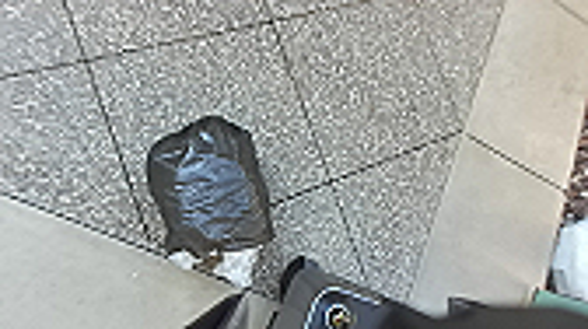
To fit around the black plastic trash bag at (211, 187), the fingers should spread 23.2 centimetres.
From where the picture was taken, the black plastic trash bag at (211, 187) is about 70.0 centimetres away.
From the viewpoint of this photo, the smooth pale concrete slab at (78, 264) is 82.1 centimetres away.
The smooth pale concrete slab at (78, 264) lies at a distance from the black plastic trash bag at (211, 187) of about 44.7 centimetres.
